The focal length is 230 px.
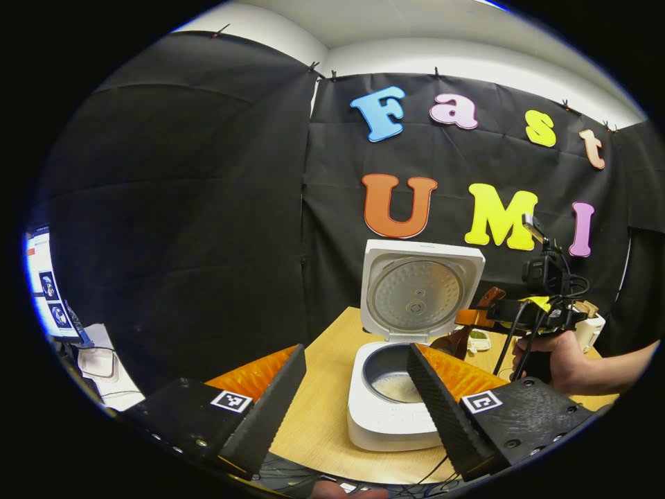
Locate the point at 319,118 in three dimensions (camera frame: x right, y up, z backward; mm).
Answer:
(-87, 701, -881)

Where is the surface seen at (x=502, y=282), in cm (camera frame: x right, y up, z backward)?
(71.2, -15.9, -72.3)

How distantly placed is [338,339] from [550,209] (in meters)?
1.07

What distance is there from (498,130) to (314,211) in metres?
0.93

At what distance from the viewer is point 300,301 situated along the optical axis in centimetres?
100.8

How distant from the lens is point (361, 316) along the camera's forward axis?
1.353ft

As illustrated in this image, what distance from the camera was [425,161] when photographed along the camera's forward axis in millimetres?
789

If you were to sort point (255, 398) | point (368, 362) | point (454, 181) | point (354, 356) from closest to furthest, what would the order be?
point (255, 398) → point (368, 362) → point (354, 356) → point (454, 181)

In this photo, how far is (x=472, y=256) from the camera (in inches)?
12.74

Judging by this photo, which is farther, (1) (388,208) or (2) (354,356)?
(1) (388,208)

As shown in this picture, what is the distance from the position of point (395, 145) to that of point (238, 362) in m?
1.22

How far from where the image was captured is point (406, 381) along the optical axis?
378 millimetres

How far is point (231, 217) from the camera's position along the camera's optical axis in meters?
0.70

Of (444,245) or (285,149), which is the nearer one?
(444,245)

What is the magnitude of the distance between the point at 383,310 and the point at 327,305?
0.64 meters

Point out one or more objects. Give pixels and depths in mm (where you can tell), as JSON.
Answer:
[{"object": "rice cooker", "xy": [401, 388], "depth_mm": 358}, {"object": "spoon", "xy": [460, 336]}]

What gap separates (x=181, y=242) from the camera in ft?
1.87

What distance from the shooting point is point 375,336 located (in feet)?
2.13
